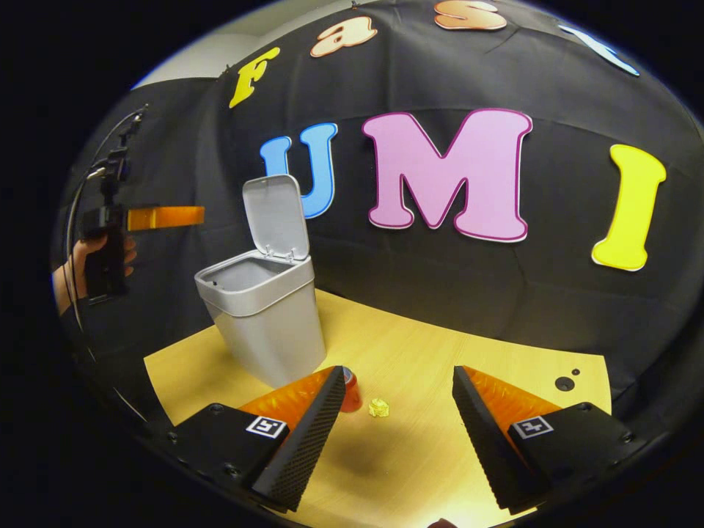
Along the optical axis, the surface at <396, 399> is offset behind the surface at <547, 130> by 15.8 cm.
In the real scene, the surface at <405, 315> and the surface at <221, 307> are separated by 50.0 cm, point to point.
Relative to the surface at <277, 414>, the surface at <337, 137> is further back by 43.6 cm.
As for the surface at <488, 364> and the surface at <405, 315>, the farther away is the surface at <405, 315>.
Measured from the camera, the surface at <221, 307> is 36.8 cm away.
